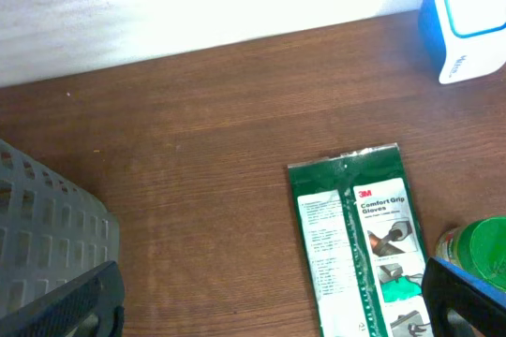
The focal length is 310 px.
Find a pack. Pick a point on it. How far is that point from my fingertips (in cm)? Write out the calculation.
Where the fingertips would meet: pixel (271, 276), depth ≈ 9.5 cm
Pack: pixel (358, 244), depth ≈ 35.1 cm
Forward = object depth - fingertip depth = 35.1 - 9.5 = 25.6 cm
Right of the fingertips ≈ 9.8 cm
Down from the fingertips ≈ 5.4 cm
Straight-line distance = sqrt(forward^2 + right^2 + down^2) = sqrt(25.6^2 + 9.8^2 + 5.4^2) = 27.9 cm
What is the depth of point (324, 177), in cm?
38.8
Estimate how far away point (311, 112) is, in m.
0.433
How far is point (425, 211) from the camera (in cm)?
36.9
